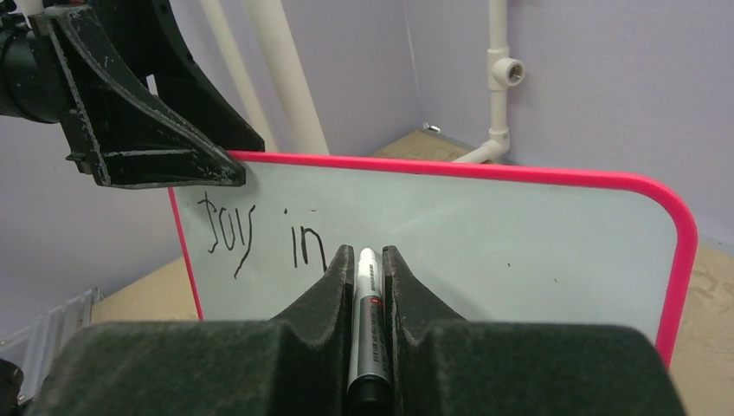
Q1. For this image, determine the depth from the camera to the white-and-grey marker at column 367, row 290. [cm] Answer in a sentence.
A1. From the viewpoint of this photo, the white-and-grey marker at column 367, row 290 is 11.9 centimeters away.

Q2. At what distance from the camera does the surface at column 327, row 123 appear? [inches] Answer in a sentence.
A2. The surface at column 327, row 123 sits 29.8 inches from the camera.

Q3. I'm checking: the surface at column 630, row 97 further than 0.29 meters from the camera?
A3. yes

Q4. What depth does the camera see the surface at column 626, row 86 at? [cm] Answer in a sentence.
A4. The camera sees the surface at column 626, row 86 at a depth of 46.5 centimeters.

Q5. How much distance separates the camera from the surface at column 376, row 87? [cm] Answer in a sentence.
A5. Relative to the camera, the surface at column 376, row 87 sits at a depth of 78.4 centimeters.

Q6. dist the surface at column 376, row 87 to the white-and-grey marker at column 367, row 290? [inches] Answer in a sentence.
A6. The distance separating the surface at column 376, row 87 and the white-and-grey marker at column 367, row 290 is roughly 28.5 inches.

